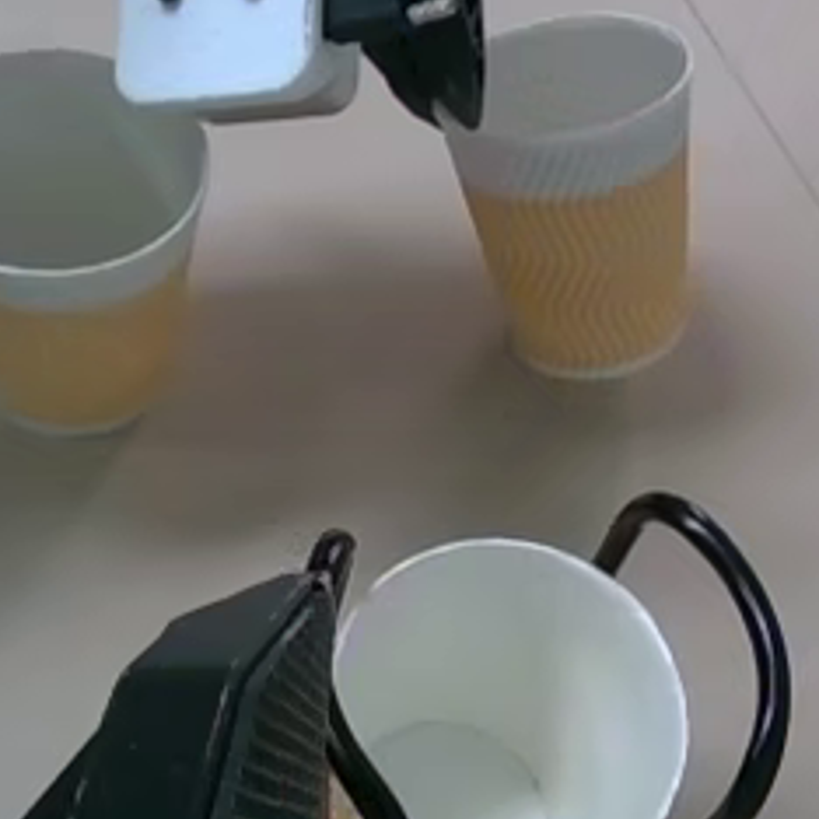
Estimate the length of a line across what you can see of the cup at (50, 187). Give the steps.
True size ≈ 10.0 cm
Endpoints: (50, 50), (50, 432)
Size in the image = 432 − 50 = 382 px
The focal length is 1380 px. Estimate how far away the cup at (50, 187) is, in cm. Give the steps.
Distance = focal length × true size / size in the image = 1380 × 10.0 / 382 = 36.1 cm
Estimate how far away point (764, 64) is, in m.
0.51
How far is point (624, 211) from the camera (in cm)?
36.7
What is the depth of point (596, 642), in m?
0.29
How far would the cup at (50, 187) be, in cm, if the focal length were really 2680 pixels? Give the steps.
Distance = focal length × true size / size in the image = 2680 × 10.0 / 382 = 70.2 cm
